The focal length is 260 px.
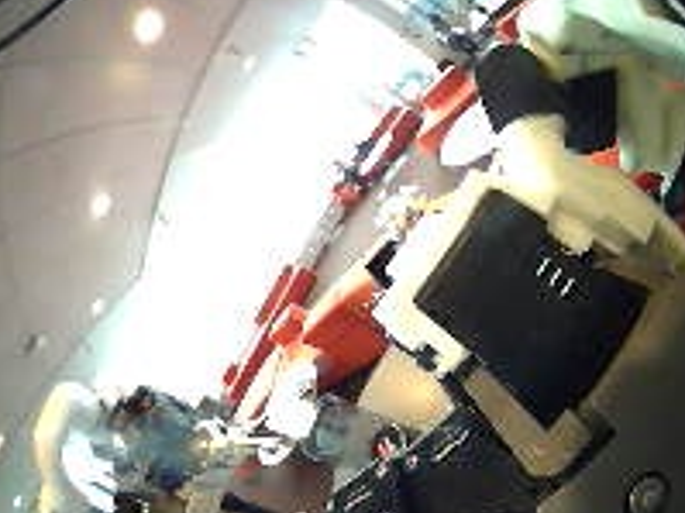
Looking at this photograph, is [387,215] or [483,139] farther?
[483,139]

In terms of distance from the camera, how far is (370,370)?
1.99 metres

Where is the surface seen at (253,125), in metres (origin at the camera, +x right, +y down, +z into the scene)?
(-1.612, -2.533, 4.539)

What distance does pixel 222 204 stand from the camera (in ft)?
14.47

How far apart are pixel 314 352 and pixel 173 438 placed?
1.92m

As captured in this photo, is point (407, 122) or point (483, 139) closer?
point (483, 139)

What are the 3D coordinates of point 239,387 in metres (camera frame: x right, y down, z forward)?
(-1.706, 2.168, 3.757)

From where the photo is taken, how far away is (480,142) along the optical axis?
1.66 m

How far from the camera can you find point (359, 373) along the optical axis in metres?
2.06

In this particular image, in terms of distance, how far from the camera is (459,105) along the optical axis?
9.287 feet

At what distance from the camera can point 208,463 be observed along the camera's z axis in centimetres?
21.0

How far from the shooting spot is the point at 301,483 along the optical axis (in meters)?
1.66

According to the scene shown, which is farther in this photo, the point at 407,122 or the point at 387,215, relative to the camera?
the point at 407,122

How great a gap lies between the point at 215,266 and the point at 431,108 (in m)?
4.41

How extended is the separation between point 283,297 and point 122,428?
4601 millimetres

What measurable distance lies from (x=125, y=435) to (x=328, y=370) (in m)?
1.98

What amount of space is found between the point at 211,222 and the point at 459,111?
4181 mm

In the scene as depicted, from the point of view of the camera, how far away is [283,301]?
4.68 meters

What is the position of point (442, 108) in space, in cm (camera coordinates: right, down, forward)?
(138.6, -203.9, 327.0)

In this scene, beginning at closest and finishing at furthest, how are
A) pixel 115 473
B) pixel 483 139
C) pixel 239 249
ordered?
pixel 115 473 < pixel 483 139 < pixel 239 249

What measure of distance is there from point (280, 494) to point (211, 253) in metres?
3.93

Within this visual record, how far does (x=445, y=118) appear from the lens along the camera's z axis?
9.909 feet

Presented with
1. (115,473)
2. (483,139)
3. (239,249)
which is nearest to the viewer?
(115,473)
